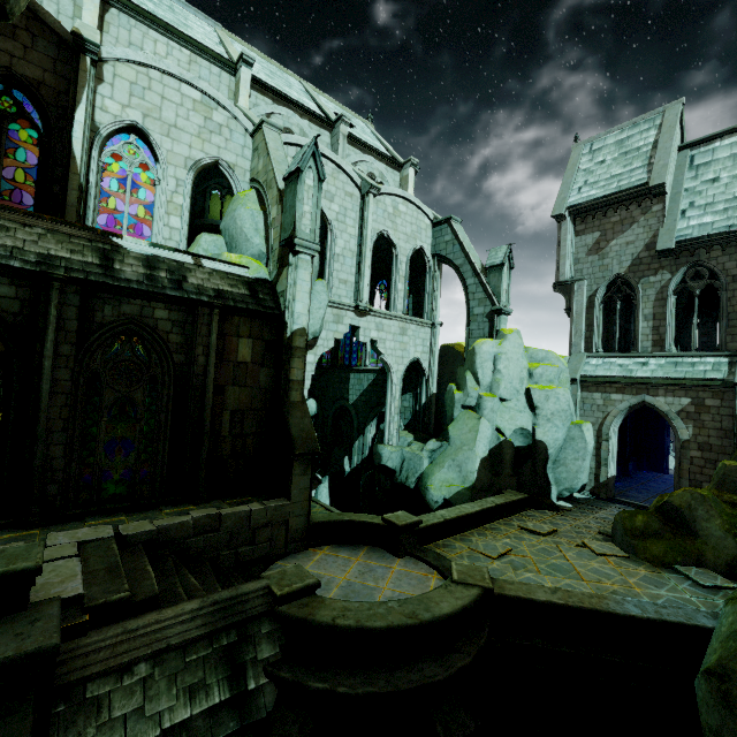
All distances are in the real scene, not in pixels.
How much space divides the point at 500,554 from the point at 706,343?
2394 centimetres

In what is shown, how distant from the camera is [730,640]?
5.92 meters

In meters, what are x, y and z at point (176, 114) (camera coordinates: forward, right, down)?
(13.79, -7.17, -9.50)

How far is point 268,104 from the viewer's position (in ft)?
64.9

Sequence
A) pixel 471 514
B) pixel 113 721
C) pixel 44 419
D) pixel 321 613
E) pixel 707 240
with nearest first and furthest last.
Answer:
1. pixel 113 721
2. pixel 321 613
3. pixel 44 419
4. pixel 471 514
5. pixel 707 240

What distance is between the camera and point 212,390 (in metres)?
10.8

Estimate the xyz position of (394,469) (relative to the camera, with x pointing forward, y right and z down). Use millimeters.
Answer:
(20125, 1415, 5503)

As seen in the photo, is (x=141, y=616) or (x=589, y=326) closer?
(x=141, y=616)

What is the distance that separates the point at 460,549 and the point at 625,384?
42.8 feet

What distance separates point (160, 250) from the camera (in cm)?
1108

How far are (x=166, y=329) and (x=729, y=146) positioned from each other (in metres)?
26.7

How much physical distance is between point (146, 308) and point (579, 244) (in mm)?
22385

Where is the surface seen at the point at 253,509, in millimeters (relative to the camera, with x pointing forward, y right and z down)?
(10156, -3158, 3888)

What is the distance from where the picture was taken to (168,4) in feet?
65.1

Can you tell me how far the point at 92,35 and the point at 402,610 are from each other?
63.8ft

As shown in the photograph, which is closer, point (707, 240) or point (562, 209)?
point (707, 240)

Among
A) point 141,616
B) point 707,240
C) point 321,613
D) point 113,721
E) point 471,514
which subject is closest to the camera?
point 113,721

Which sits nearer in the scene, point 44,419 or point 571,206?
point 44,419

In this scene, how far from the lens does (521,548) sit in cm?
1226

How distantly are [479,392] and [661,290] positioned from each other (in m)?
10.5

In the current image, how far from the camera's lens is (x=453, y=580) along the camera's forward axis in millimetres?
8391

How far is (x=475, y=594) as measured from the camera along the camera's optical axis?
793 cm

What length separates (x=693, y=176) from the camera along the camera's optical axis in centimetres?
1881
